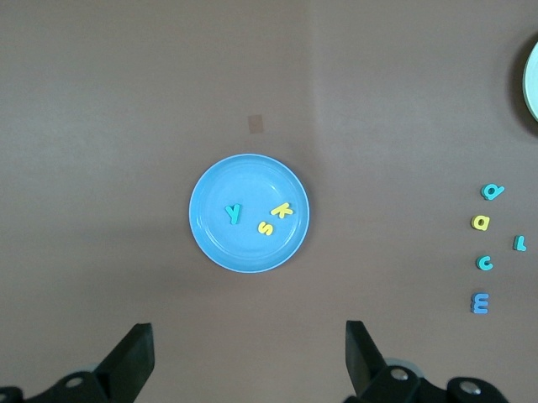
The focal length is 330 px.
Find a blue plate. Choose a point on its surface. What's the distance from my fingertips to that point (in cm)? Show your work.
Where the fingertips would meet: at (251, 328), depth: about 16.4 cm
Blue plate: at (249, 237), depth: about 55.5 cm
Ahead = object depth - fingertip depth = 55.5 - 16.4 = 39.1 cm
Right of the fingertips: about -2.8 cm
Down from the fingertips: about -0.8 cm
Distance = sqrt(ahead^2 + right^2 + down^2) = sqrt(39.1^2 + (-2.8)^2 + (-0.8)^2) = 39.2 cm
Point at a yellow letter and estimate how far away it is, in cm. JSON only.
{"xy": [281, 210], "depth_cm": 54.7}
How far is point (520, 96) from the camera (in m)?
0.533
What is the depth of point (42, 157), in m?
0.547
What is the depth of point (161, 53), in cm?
52.7
